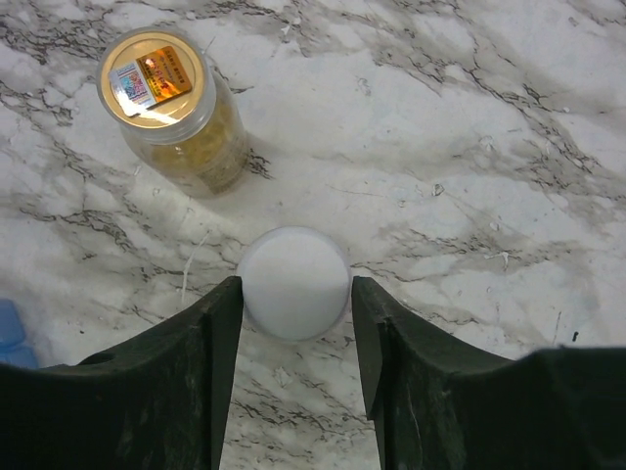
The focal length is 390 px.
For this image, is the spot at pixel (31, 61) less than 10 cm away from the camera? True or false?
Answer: false
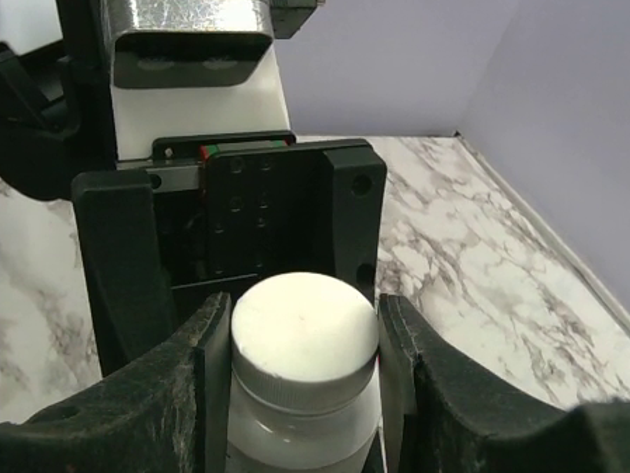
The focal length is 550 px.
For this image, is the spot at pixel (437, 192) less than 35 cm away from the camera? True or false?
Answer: false
